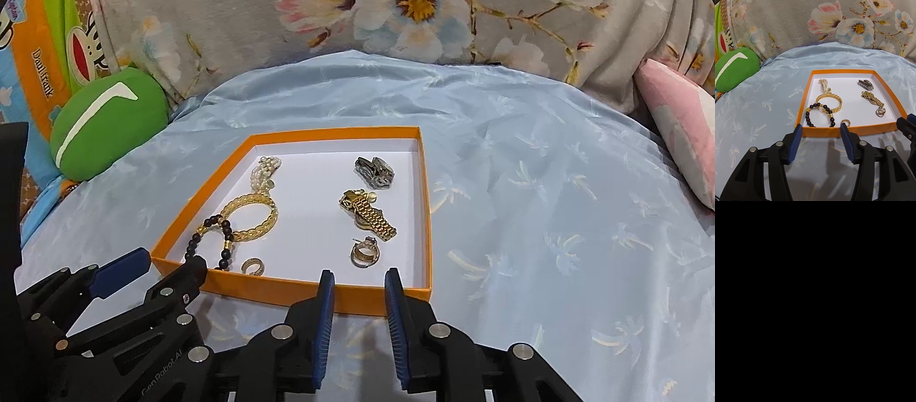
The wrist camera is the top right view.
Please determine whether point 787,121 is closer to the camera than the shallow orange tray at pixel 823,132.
Nope
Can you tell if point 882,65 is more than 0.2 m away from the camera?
Yep
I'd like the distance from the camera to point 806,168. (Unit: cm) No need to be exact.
11 cm
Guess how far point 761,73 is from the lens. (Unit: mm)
400 mm
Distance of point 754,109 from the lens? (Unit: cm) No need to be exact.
23 cm
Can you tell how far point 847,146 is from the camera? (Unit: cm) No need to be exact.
8 cm
